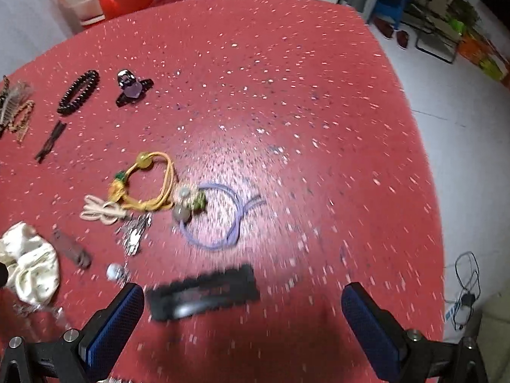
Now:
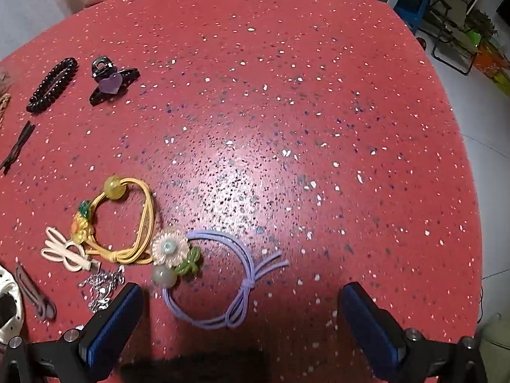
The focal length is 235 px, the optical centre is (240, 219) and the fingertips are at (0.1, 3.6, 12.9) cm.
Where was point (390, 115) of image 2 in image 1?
[342, 99]
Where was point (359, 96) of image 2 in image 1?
[316, 88]
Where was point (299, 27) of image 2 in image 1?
[272, 39]
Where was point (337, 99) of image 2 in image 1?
[298, 92]
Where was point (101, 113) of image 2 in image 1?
[126, 112]
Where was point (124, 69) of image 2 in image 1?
[141, 79]
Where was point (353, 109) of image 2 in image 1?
[310, 98]
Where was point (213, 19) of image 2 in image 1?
[205, 37]
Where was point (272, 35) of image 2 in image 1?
[250, 48]
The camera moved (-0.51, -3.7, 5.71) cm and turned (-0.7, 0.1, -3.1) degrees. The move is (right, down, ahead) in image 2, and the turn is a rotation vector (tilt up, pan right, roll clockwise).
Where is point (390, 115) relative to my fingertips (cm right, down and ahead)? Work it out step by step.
Same point in image 1: (342, 99)
Lens distortion: too large to triangulate
Depth: about 13.4 cm
Right of the camera: about 11.0 cm
Down from the camera: about -7.6 cm
Offset = (right, down, depth) - fingertips = (11.0, -7.6, 13.4) - (0.1, 3.6, 12.9) = (10.9, -11.2, 0.5) cm
Between the fingers? no
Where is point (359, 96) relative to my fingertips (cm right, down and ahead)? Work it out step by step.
Same point in image 1: (316, 88)
Lens distortion: too large to triangulate
Depth: about 13.7 cm
Right of the camera: about 8.6 cm
Down from the camera: about -8.9 cm
Offset = (right, down, depth) - fingertips = (8.6, -8.9, 13.7) - (0.1, 3.6, 12.9) = (8.5, -12.5, 0.8) cm
Between the fingers? no
